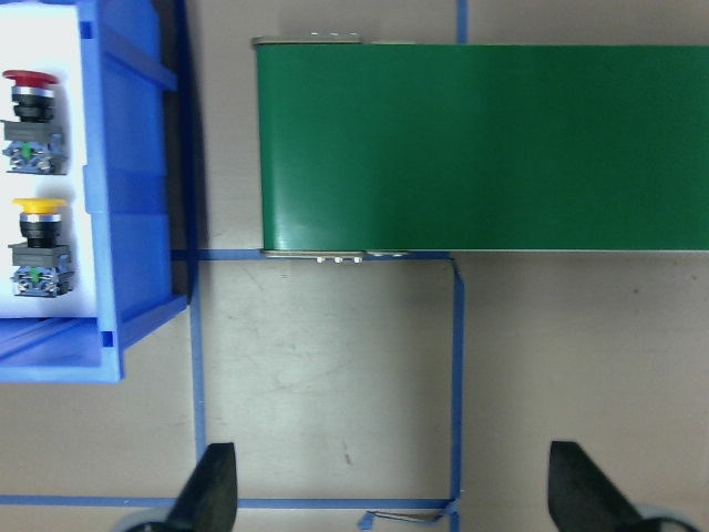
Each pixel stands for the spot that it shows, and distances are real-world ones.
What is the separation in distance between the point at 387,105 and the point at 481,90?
0.070 metres

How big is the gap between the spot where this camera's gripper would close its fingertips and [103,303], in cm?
24.4

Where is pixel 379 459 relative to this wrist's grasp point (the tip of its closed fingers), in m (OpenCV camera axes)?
(0.008, 0.123, 0.326)

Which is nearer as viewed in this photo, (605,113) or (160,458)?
(605,113)

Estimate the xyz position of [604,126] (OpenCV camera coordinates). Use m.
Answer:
(0.184, -0.105, 0.383)

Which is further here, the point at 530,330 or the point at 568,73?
the point at 530,330

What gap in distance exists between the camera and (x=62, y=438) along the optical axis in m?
0.484

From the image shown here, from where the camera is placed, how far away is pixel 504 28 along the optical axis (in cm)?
43.7

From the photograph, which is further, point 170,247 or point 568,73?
point 170,247

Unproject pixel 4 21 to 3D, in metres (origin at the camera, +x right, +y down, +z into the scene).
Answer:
(-0.282, -0.197, 0.408)

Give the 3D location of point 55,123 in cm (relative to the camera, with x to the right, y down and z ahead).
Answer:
(-24.3, -11.7, 41.4)

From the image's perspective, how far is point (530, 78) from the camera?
1.241 ft

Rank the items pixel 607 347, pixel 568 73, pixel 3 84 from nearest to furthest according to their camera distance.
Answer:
pixel 568 73, pixel 3 84, pixel 607 347

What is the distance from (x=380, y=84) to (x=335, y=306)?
196mm

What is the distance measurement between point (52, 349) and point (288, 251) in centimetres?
18.3

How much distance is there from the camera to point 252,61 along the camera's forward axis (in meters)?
0.439

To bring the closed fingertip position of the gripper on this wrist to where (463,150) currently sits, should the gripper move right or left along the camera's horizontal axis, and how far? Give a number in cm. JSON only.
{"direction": "right", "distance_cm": 6.7}

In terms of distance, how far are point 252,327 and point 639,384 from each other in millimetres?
362

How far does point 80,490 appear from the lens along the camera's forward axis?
491 millimetres

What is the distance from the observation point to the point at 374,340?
0.472 meters

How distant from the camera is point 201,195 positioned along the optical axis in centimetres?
45.4

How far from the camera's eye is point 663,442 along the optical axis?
1.586 feet

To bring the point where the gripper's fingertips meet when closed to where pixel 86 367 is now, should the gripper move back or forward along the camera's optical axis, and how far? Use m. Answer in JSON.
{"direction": "forward", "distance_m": 0.171}

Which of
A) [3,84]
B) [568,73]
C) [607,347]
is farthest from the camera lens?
[607,347]

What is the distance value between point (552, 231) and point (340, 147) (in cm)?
17.2

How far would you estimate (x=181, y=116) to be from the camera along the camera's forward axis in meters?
0.445

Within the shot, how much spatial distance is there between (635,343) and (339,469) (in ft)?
0.980
